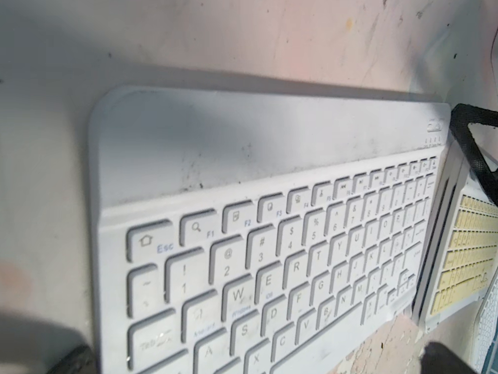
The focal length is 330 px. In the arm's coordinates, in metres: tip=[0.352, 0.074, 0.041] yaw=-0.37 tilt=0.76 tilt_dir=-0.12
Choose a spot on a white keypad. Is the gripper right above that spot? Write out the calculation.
White keypad: pixel (257, 254)
Going straight down, the gripper lands at: (201, 295)
Offset right in the picture ≈ 0.026 m
Offset up in the picture ≈ 0.004 m
Picture right, in the arm's axes = (cos(yaw), sin(yaw)) = (cos(-0.37), sin(-0.37)) = (0.932, -0.362)
Picture up, in the arm's axes = (-sin(yaw), cos(yaw)) = (0.362, 0.932)
Move = offset right * picture right + offset up * picture up = 0.026 * (0.932, -0.362) + 0.004 * (0.362, 0.932) = (0.026, -0.006) m
Goal = tip + move = (0.352, 0.074) + (0.026, -0.006) = (0.378, 0.068) m
Length of the move = sqrt(0.026^2 + (-0.006)^2) = 0.027 m
Lined up (within 0.02 m)? 0.027 >= 0.02, so no
